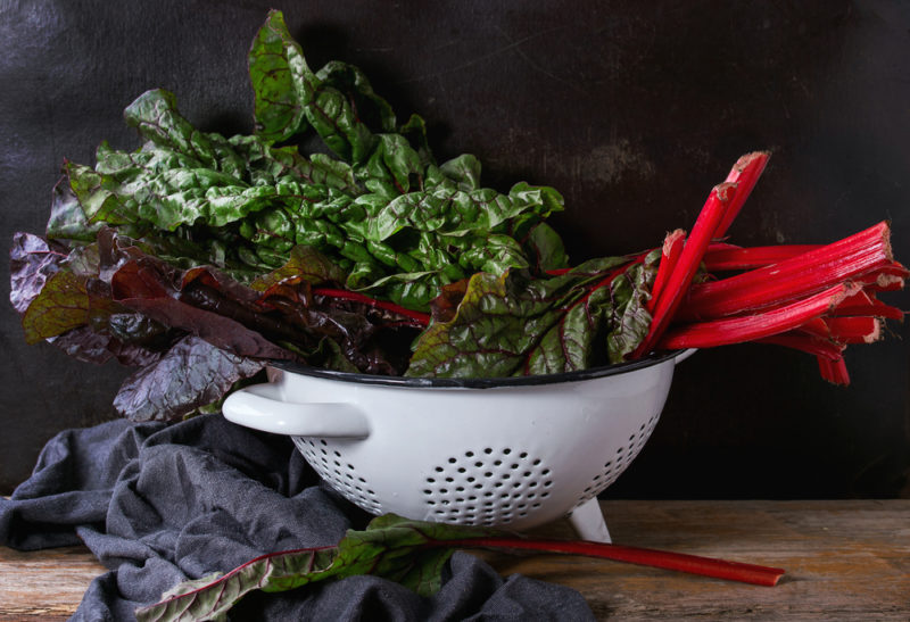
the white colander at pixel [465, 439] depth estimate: 52.0 cm
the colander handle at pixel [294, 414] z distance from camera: 51.5 cm
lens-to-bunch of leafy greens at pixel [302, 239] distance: 59.9 cm
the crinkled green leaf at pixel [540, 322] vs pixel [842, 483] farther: pixel [842, 483]
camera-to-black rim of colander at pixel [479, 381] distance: 49.7 cm
